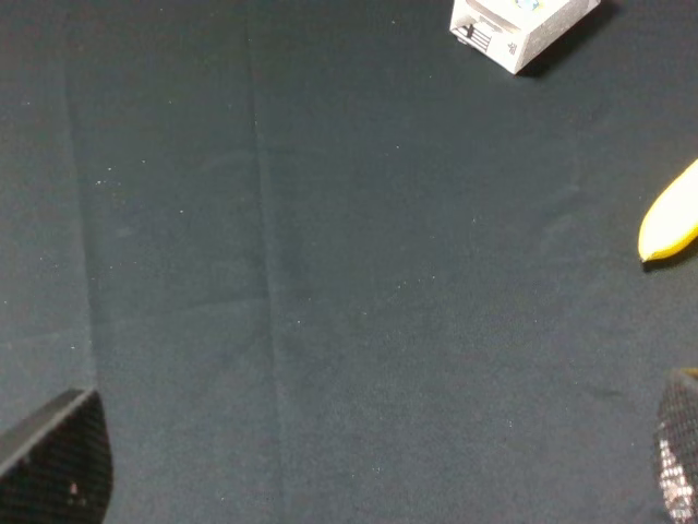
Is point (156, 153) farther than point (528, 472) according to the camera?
Yes

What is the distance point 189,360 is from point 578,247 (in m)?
0.24

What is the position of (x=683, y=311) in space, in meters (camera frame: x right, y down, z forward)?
(0.191, 0.027, 0.389)

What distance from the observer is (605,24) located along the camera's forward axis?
0.51 m

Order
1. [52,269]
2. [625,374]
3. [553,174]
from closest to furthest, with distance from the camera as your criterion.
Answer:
1. [625,374]
2. [52,269]
3. [553,174]

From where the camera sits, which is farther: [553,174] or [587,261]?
[553,174]

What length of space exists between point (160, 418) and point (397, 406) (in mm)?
128

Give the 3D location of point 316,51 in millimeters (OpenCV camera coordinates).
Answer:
(-29, -160, 496)

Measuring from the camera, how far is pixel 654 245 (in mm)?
389

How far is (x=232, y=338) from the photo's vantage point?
1.249 feet

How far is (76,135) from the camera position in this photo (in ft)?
1.50

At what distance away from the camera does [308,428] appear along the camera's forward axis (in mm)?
355

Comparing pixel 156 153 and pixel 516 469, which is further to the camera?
pixel 156 153

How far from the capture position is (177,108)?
468 mm

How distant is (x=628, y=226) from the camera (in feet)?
1.37

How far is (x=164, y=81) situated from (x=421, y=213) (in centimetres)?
21.4

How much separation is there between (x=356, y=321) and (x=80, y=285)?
0.17m

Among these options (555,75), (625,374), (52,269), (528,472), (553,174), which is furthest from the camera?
(555,75)

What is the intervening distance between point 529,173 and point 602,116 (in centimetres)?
7.5

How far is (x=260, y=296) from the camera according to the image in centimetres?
39.4

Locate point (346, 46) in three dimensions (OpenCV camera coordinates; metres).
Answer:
(-0.007, -0.165, 0.499)

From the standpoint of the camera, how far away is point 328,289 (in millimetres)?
396

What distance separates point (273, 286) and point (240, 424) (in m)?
0.08
